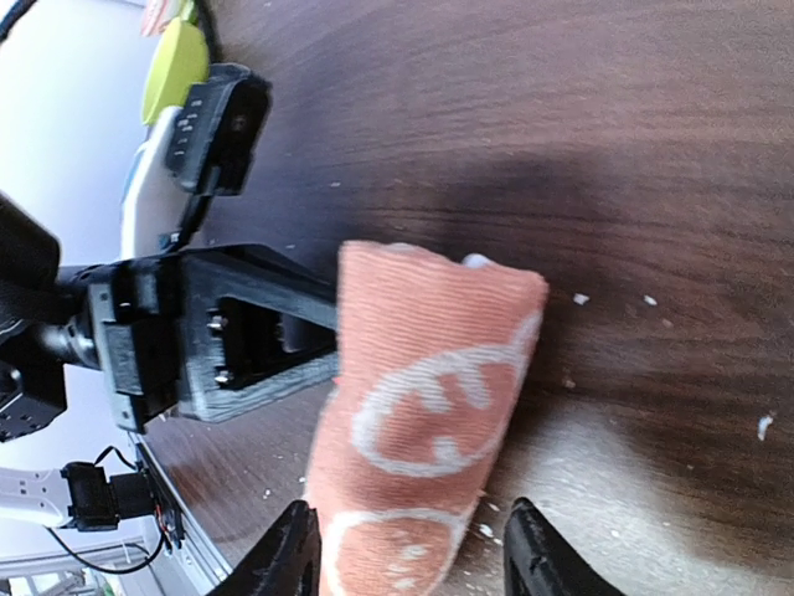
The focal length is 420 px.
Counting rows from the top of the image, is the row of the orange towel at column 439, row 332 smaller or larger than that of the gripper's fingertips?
smaller

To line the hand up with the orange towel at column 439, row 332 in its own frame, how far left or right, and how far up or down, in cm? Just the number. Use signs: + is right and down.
1, -4

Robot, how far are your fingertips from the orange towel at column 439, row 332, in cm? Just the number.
5

